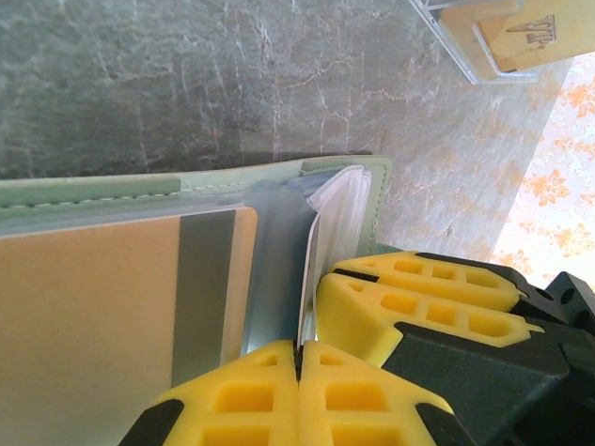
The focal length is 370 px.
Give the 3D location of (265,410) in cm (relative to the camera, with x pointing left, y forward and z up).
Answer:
(0.6, 7.1, -3.7)

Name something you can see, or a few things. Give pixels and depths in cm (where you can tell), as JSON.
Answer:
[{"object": "clear tray", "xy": [486, 39]}, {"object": "tan-gold card", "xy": [101, 307], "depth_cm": 6.4}, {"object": "card holder", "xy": [110, 188], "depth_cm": 6.6}]

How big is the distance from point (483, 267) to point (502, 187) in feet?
1.15

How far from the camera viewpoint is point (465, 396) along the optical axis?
92mm

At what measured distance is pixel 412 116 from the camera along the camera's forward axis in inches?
6.38

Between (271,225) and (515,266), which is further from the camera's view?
(515,266)

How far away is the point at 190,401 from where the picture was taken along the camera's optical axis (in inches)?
2.46

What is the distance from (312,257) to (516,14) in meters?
0.12

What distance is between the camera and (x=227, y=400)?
0.07 meters

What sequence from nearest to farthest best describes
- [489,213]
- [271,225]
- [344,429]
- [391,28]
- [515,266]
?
[344,429]
[271,225]
[391,28]
[489,213]
[515,266]

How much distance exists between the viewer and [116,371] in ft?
0.23

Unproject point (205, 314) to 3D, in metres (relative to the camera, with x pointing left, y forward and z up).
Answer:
(0.021, 0.083, -0.021)

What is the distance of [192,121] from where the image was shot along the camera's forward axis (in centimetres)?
7.7

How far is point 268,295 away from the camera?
0.11 meters

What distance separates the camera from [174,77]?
7.0 centimetres

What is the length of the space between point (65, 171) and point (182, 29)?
0.109 ft

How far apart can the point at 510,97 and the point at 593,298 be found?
0.731ft

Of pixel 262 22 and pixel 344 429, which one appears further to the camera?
pixel 262 22
